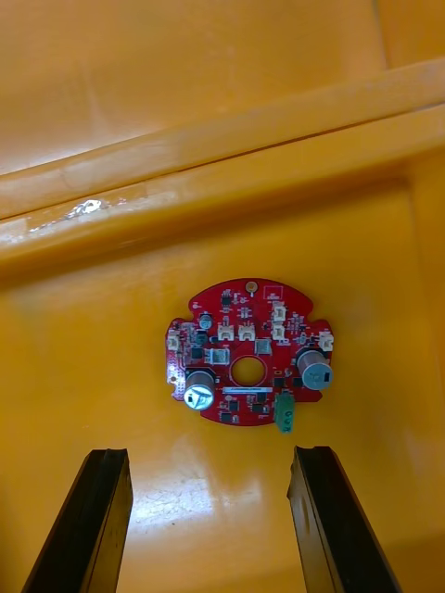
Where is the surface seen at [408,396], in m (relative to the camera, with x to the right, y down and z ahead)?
(0.114, 0.064, 0.212)

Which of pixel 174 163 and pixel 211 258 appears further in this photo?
pixel 211 258

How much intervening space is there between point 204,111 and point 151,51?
4.1cm

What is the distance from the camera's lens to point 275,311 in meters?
0.18

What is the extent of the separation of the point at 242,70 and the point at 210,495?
24.4 cm

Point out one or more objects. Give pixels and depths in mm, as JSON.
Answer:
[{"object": "round red circuit board", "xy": [248, 354], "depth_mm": 199}, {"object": "yellow bin", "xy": [83, 361], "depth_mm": 210}]

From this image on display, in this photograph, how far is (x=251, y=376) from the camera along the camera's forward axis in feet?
0.67

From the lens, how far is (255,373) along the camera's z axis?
205 millimetres

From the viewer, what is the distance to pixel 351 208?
196mm

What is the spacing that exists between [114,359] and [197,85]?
156 millimetres

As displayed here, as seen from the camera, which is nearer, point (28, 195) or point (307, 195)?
point (28, 195)

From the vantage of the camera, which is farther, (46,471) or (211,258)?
(46,471)

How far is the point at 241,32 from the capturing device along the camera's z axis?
18.5 centimetres

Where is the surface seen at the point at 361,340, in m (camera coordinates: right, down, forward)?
(0.084, 0.030, 0.207)

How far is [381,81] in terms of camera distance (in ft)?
0.42

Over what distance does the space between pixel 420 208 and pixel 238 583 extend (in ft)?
0.84

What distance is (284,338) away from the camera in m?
0.19

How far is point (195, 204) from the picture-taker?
0.449ft
